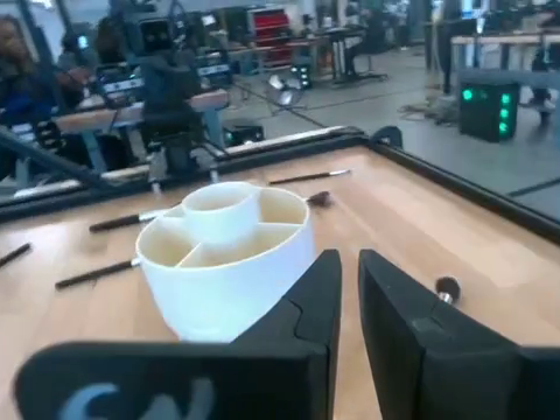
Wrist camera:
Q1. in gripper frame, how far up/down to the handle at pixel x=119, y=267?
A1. It's 146 millimetres down in the gripper's frame.

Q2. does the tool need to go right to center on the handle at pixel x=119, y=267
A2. No.

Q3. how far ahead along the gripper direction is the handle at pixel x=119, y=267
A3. It's 264 millimetres.

